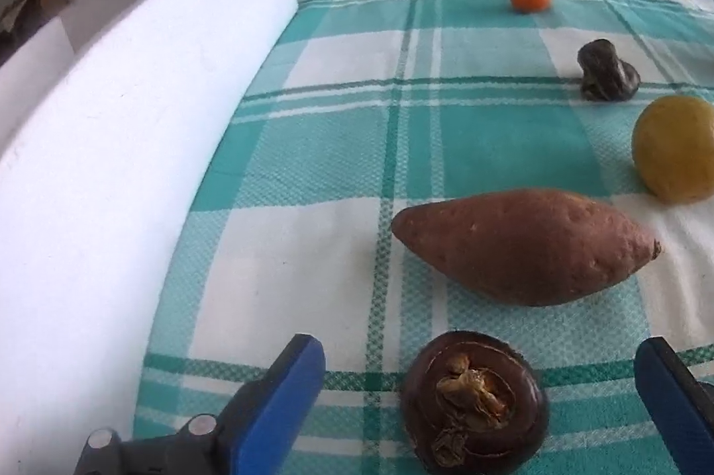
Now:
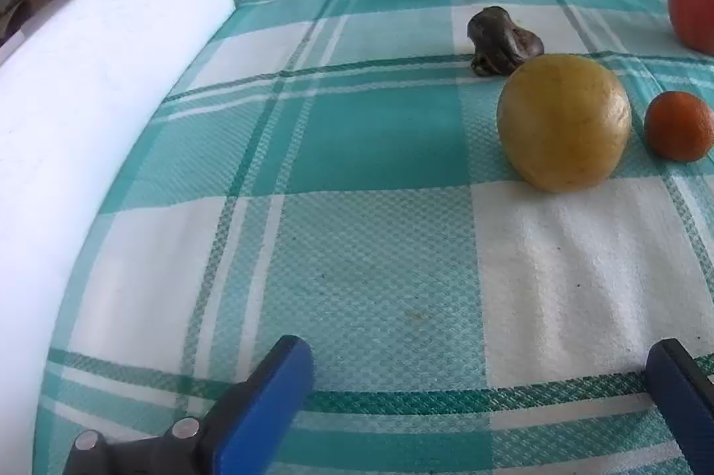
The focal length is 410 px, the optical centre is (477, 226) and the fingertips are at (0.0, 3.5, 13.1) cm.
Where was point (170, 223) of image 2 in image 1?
[312, 222]
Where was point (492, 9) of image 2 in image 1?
[601, 42]
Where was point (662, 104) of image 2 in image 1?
out of view
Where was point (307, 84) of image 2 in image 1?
[426, 93]
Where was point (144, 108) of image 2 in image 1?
[227, 105]
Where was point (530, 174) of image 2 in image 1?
[665, 189]
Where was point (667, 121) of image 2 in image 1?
out of view
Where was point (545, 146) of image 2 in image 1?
[681, 168]
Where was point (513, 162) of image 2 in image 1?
[646, 178]
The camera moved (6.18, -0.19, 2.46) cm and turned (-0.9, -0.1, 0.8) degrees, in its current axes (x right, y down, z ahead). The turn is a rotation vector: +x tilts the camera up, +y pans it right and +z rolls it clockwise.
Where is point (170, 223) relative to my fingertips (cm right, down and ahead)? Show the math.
In image 1: (312, 222)
Lens distortion: too large to triangulate
Estimated depth ~ 14.1 cm
Right of the camera ~ -13.3 cm
Down from the camera ~ -0.1 cm
Offset = (right, down, depth) - fingertips = (-13.3, -0.1, 14.1) - (0.0, 3.5, 13.1) = (-13.3, -3.6, 1.0) cm
Between the fingers? no
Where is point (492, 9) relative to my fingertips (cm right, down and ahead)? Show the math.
In image 1: (601, 42)
Lens distortion: too large to triangulate
Estimated depth ~ 18.2 cm
Right of the camera ~ 0.8 cm
Down from the camera ~ -10.7 cm
Offset = (right, down, depth) - fingertips = (0.8, -10.7, 18.2) - (0.0, 3.5, 13.1) = (0.8, -14.2, 5.1) cm
Between the fingers? no
